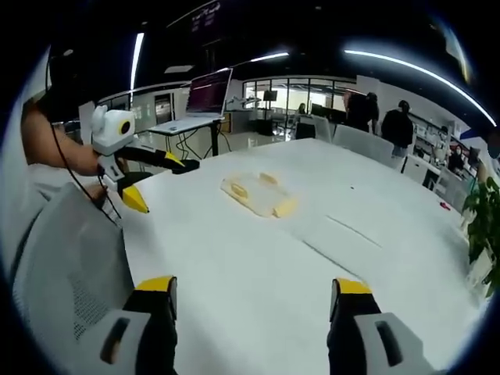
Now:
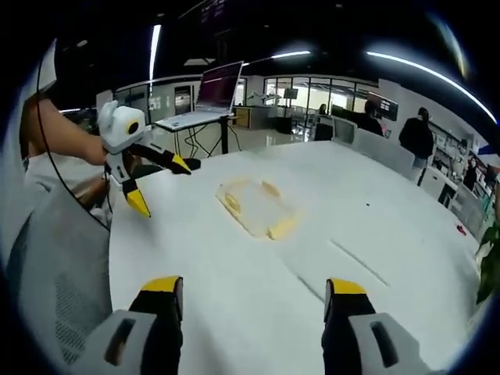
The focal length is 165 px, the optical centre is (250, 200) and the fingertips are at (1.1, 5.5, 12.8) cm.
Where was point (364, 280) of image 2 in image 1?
[361, 245]
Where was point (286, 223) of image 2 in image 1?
[286, 204]
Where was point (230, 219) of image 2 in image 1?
[236, 205]
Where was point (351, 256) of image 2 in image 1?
[348, 227]
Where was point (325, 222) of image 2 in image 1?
[320, 202]
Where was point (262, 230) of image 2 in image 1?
[268, 211]
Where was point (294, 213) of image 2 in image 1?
[291, 197]
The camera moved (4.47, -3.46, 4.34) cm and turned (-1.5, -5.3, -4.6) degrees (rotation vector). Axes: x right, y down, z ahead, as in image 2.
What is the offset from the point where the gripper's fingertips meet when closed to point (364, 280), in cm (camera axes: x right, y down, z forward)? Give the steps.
In image 1: (361, 245)
Lens distortion: too large to triangulate
Depth ≈ 19.6 cm
Right of the camera ≈ 18.3 cm
Down from the camera ≈ 12.9 cm
Offset = (right, down, depth) - fingertips = (18.3, 12.9, 19.6) - (1.1, 5.5, 12.8) = (17.2, 7.4, 6.8) cm
Between the fingers? no
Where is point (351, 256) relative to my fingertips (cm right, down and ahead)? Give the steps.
In image 1: (348, 227)
Lens distortion: too large to triangulate
Depth ≈ 23.8 cm
Right of the camera ≈ 17.8 cm
Down from the camera ≈ 9.9 cm
Offset = (right, down, depth) - fingertips = (17.8, 9.9, 23.8) - (1.1, 5.5, 12.8) = (16.7, 4.4, 11.0) cm
Between the fingers? no
